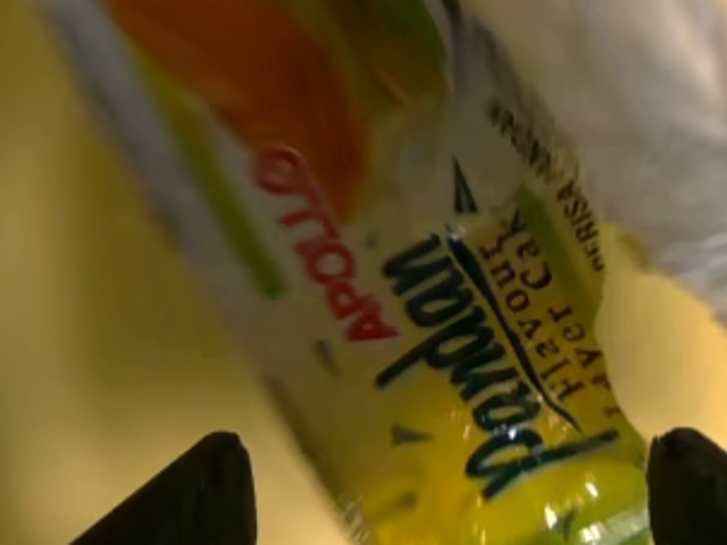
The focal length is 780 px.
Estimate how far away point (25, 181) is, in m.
0.106
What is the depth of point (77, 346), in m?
0.111
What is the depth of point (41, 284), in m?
0.110
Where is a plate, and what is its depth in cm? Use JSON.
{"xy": [37, 370], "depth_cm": 11.0}
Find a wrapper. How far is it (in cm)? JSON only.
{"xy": [334, 138], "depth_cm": 10.9}
